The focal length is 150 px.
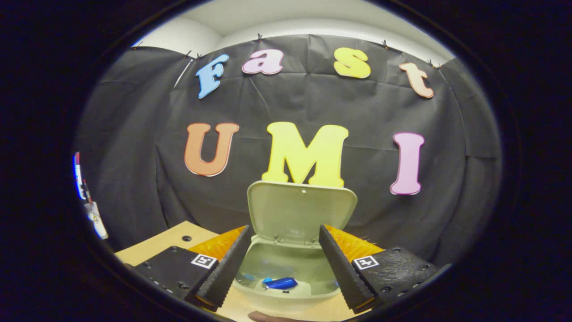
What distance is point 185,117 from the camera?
61.7 cm

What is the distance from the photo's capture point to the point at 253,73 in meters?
0.585

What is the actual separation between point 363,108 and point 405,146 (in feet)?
0.861

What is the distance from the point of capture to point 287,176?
0.594 metres

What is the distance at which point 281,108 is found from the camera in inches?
23.31

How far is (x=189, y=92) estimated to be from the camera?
0.608m

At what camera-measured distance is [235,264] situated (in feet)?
0.271

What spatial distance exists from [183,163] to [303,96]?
0.719m

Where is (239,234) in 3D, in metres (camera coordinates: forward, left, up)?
(0.121, 0.047, -0.077)

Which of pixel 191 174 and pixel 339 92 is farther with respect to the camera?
pixel 191 174

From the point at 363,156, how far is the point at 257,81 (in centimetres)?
64.0

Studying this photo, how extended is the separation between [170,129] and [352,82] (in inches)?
40.23

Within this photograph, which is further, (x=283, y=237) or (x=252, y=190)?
(x=283, y=237)

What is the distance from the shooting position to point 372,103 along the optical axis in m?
0.493

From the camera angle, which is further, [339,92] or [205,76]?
[205,76]

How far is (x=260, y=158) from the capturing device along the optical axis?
61.0 cm

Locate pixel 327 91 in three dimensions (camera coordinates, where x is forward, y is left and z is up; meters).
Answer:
(0.541, -0.180, 0.378)
